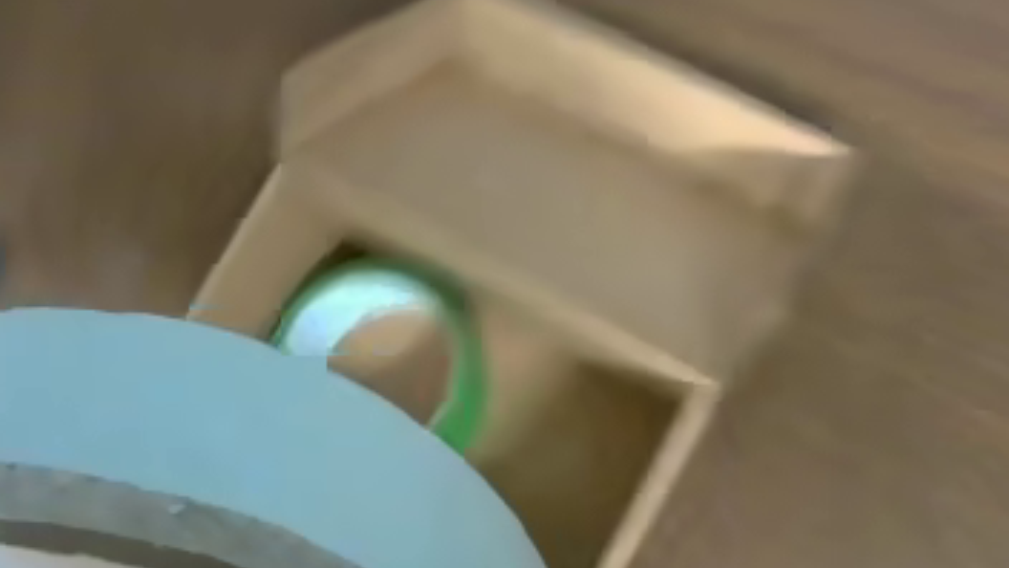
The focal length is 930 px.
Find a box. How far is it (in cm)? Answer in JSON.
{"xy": [508, 150], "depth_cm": 40.8}
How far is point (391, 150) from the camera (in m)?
0.39
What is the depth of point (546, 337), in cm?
44.0
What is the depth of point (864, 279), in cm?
42.7
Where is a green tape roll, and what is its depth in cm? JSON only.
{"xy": [362, 291], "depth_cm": 43.0}
